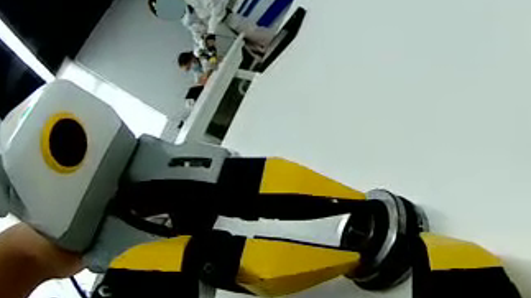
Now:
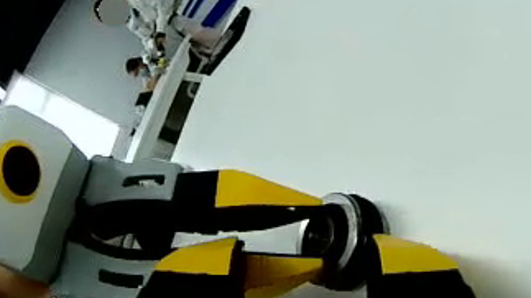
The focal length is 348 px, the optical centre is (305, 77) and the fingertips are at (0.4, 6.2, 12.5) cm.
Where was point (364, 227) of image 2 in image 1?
[407, 225]
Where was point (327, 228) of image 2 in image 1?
[368, 223]
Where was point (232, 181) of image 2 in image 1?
[279, 169]
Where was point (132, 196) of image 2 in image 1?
[177, 176]
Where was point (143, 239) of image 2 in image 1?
[179, 220]
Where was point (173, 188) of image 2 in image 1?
[219, 171]
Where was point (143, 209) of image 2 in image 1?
[187, 190]
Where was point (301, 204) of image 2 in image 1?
[345, 198]
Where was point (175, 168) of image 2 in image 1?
[222, 153]
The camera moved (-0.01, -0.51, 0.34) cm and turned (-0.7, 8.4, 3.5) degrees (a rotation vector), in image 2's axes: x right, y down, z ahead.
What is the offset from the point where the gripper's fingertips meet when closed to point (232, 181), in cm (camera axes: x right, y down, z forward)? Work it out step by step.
Same point in image 1: (279, 169)
Lens distortion: too large to triangulate
Estimated depth ≈ 14.9 cm
Right of the camera ≈ -3.3 cm
Down from the camera ≈ 4.7 cm
From the fingertips = (right, down, depth) − fingertips = (-3.3, 4.7, 14.9) − (0.4, 6.2, 12.5) = (-3.7, -1.5, 2.4) cm
Between the fingers? no
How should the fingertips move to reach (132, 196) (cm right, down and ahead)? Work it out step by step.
Same point in image 1: (177, 176)
Lens distortion: too large to triangulate
Estimated depth ≈ 14.5 cm
Right of the camera ≈ -8.3 cm
Down from the camera ≈ 5.7 cm
From the fingertips = (right, down, depth) − fingertips = (-8.3, 5.7, 14.5) − (0.4, 6.2, 12.5) = (-8.7, -0.5, 2.0) cm
Between the fingers? no
